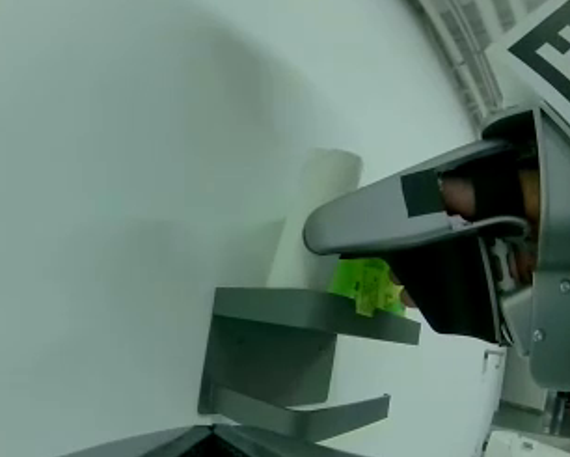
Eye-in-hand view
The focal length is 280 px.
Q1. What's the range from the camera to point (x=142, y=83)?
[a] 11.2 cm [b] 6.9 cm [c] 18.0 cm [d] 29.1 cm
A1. [c] 18.0 cm

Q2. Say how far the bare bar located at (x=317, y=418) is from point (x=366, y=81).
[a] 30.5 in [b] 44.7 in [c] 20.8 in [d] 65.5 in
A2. [c] 20.8 in

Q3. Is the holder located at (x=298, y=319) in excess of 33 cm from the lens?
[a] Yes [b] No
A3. [b] No

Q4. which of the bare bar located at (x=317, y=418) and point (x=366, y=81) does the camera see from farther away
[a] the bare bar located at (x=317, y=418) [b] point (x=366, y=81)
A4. [b] point (x=366, y=81)

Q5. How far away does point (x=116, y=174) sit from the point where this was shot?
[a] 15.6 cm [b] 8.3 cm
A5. [a] 15.6 cm

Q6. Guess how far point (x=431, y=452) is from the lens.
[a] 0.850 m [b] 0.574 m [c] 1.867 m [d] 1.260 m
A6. [b] 0.574 m

